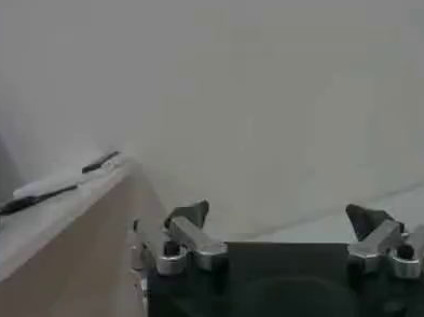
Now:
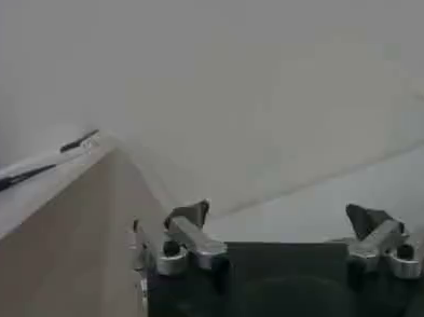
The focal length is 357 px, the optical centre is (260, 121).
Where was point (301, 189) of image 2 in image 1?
[317, 219]
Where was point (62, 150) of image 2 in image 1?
[83, 171]
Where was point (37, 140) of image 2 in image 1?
[59, 159]
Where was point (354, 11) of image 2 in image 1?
[376, 45]
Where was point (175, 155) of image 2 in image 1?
[192, 180]
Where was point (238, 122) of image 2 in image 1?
[257, 150]
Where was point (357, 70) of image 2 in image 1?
[377, 103]
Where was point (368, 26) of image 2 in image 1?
[389, 60]
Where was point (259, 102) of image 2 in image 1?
[278, 131]
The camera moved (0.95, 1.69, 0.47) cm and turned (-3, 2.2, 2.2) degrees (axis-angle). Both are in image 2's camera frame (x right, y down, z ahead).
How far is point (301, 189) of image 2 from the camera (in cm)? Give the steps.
Match in image 1: (317, 219)
Lens distortion: small
Corrected for the turn = (317, 219) rotated by (3, -2.2, -2.2) degrees = (306, 197)
Parallax in y = 197 - 189 = 8 px, too small to triangulate
Depth by eye ≈ 64.5 cm
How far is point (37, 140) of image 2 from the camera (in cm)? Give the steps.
Match in image 1: (59, 159)
Lens distortion: small
Corrected for the turn = (59, 159) rotated by (3, -2.2, -2.2) degrees = (43, 149)
Parallax in y = 149 - 140 = 9 px, too small to triangulate
Depth by eye ≈ 61.9 cm
